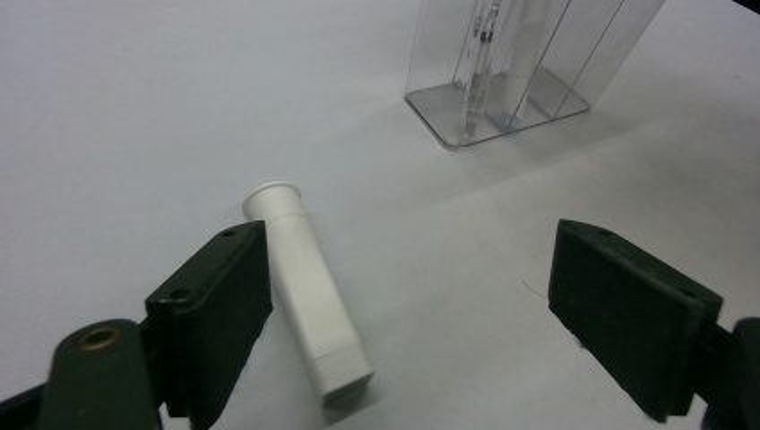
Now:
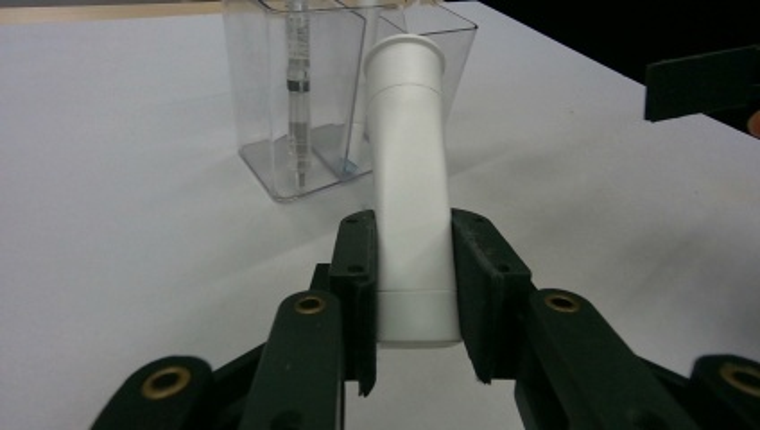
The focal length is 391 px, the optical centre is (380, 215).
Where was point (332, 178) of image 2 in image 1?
[496, 130]
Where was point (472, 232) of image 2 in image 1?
on the gripper
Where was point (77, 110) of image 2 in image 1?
[259, 51]
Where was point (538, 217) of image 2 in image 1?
[701, 187]
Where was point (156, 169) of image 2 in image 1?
[335, 110]
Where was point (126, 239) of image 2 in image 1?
[324, 171]
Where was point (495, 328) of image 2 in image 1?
on the gripper
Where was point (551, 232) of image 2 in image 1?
[716, 202]
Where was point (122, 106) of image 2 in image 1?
[294, 49]
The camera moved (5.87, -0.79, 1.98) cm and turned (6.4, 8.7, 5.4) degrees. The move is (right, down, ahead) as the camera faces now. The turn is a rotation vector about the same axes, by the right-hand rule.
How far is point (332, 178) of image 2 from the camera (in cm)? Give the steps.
In image 1: (496, 130)
Lens distortion: small
Corrected for the turn = (496, 130) rotated by (-6.4, -8.7, -5.4) degrees = (426, 169)
Parallax in x = 426 - 332 = 94 px
Pixels from centre = 426 - 380 = 46 px
Depth = (focal length * move right - pixels from centre * move ahead) / parallax = (391 * 5.87 - 46 * 1.98) / 94 = (2295.17 - 91.08) / 94 = 2204.09 / 94 = 23.4 cm
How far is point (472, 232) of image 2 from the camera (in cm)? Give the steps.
In image 1: it moves with the camera, so can't triangulate
Estimated depth: about 8.4 cm
